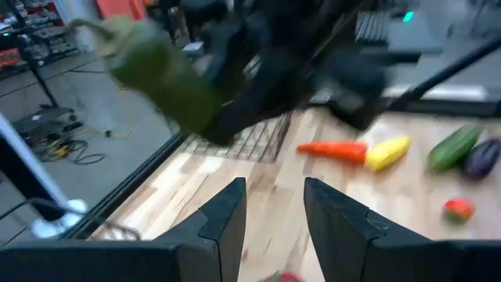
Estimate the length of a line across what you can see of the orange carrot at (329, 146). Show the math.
Real size ≈ 11.1 cm
Opposite edges: (310, 143), (365, 154)
Size in pixels = √((365 − 310)² + (154 − 143)²) = 56 px
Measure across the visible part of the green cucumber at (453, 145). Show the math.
Real size ≈ 4.8 cm
Opposite edges: (447, 137), (463, 158)
Size in pixels = √((463 − 447)² + (158 − 137)²) = 26 px
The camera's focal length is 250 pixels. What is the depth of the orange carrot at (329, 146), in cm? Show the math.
Depth = focal length × real size / size in pixels = 250 × 11.1 / 56 = 49.6 cm
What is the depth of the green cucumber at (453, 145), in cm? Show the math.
Depth = focal length × real size / size in pixels = 250 × 4.8 / 26 = 46.2 cm
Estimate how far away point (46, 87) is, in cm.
284.9
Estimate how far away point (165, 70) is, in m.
0.146
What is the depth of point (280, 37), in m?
0.179
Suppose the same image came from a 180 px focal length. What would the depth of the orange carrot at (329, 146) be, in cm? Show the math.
Depth = focal length × real size / size in pixels = 180 × 11.1 / 56 = 35.7 cm
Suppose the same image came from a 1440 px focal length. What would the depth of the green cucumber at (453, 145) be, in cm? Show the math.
Depth = focal length × real size / size in pixels = 1440 × 4.8 / 26 = 265.8 cm
